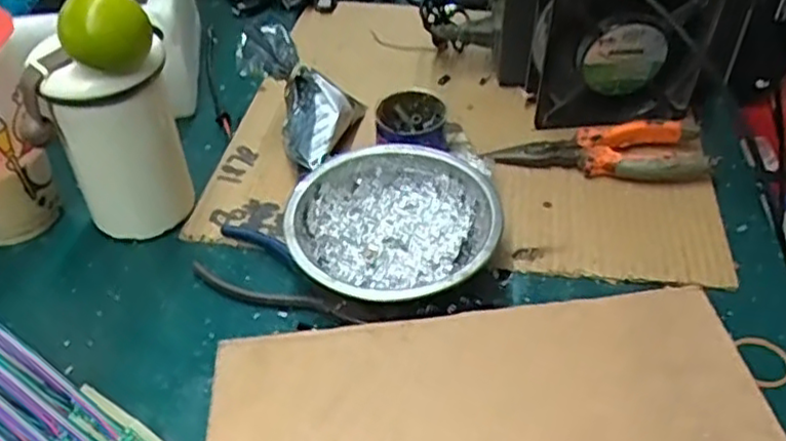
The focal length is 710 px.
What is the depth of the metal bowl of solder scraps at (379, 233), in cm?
43.3
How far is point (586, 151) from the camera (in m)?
0.50
